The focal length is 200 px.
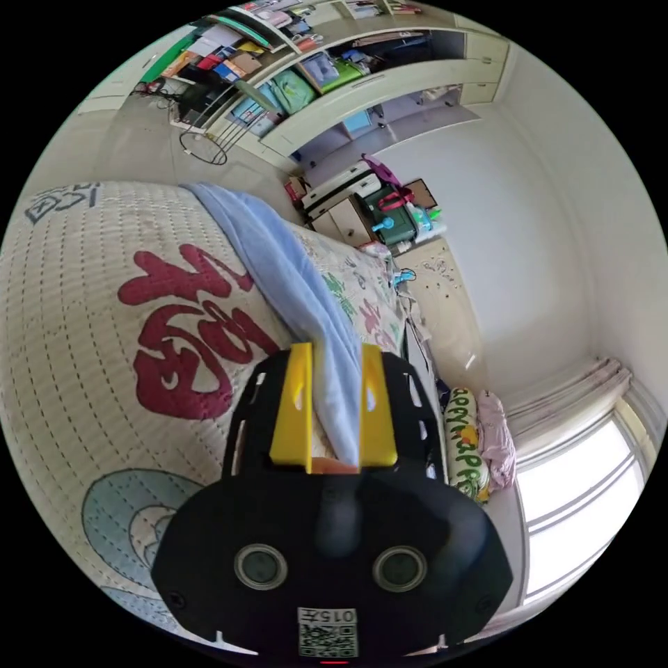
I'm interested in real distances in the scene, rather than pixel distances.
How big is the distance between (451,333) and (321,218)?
1700 millimetres

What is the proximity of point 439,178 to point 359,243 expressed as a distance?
1331 mm

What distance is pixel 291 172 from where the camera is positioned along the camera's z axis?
1770 mm

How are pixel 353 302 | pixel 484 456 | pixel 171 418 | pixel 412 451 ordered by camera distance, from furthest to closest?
pixel 484 456, pixel 353 302, pixel 171 418, pixel 412 451

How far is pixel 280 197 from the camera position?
1447mm

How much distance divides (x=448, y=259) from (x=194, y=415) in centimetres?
217.9

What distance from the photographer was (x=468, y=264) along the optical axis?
5.441 feet

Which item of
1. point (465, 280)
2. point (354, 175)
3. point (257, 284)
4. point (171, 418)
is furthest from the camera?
point (465, 280)

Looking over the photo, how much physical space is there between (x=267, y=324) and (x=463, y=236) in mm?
2216

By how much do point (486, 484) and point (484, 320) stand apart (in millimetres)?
1591

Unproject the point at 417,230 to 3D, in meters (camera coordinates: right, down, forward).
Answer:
(0.709, -0.977, 1.500)

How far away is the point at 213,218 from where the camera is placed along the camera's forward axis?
163 millimetres

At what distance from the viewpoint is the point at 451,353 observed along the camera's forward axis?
6.319ft

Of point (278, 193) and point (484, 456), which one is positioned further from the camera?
point (278, 193)

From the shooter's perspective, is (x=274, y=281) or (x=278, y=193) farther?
(x=278, y=193)

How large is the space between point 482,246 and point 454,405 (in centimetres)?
163.0

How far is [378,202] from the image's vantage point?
1.468 m

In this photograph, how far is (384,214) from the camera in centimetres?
148.4

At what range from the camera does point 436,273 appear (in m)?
1.755

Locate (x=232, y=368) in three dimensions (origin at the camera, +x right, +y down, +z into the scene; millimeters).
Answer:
(-83, 22, 141)

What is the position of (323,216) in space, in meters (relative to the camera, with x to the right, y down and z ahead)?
(-0.120, -1.039, 1.454)

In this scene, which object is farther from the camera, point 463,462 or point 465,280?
point 465,280

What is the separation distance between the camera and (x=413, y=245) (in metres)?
1.726
